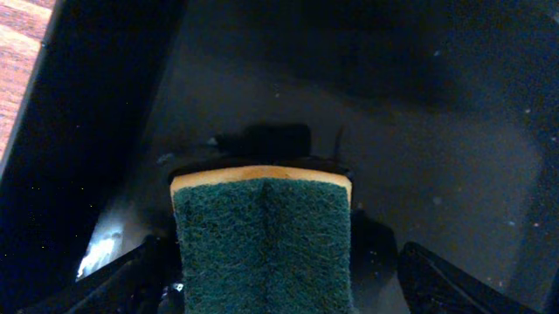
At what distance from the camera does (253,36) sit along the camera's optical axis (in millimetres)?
102

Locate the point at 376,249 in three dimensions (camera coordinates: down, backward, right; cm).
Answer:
(3.3, -10.7, 3.5)

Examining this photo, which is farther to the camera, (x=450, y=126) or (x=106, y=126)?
(x=450, y=126)

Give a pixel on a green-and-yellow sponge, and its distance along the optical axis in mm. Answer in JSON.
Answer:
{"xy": [263, 240], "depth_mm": 83}

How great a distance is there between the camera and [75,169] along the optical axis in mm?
78

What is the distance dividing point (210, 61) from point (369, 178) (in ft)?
0.236

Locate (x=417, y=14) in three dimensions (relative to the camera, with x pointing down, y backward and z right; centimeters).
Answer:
(-5.6, -10.7, 5.1)

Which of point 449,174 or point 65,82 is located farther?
point 449,174

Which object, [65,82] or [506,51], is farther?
[506,51]

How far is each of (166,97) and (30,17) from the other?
5.3cm

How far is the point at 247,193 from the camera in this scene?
0.079 metres

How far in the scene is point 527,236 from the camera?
11.2cm

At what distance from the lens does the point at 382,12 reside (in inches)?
4.16

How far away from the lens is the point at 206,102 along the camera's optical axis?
0.101 m

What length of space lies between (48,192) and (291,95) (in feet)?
0.253

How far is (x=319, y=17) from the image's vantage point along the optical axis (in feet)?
0.340

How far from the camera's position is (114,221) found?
0.099m
